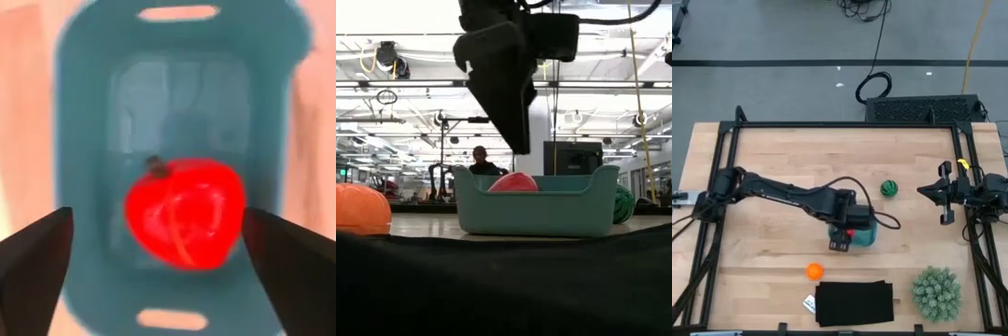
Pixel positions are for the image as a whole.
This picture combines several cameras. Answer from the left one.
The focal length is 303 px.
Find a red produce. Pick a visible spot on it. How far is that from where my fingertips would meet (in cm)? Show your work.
Where the fingertips would meet: pixel (161, 224), depth ≈ 11.0 cm
Red produce: pixel (186, 212), depth ≈ 13.2 cm
Ahead = object depth − fingertip depth = 13.2 − 11.0 = 2.2 cm
Right of the fingertips ≈ 1.3 cm
Down from the fingertips ≈ -0.1 cm
Total distance = √(ahead² + right² + down²) = √(2.2² + 1.3² + (-0.1)²) = 2.6 cm
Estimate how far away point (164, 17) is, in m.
0.159
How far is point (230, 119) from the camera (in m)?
0.171
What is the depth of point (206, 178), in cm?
13.1
